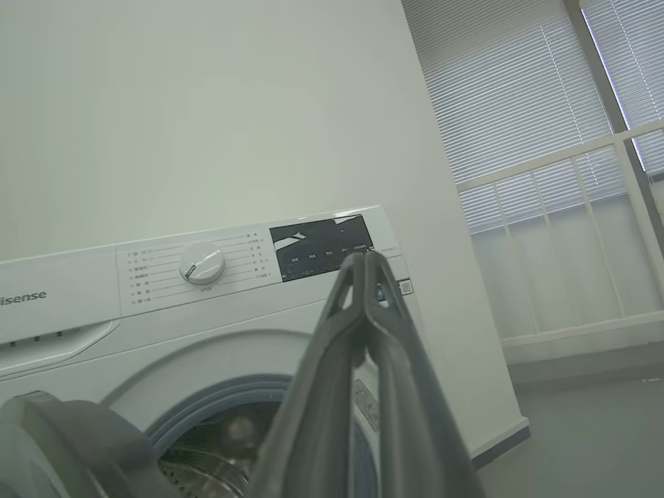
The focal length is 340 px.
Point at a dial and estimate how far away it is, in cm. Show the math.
Location: (202, 262)
Edge pixels: (202, 241), (202, 285)
Span in the image = 285 - 241 = 44 px
Real span ≈ 5.9 cm
Depth = focal length × real span / span in the image = 340 × 5.9 / 44 = 45.6 cm
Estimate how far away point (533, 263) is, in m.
1.874
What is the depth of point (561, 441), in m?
1.191
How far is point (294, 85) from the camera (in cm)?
105.7
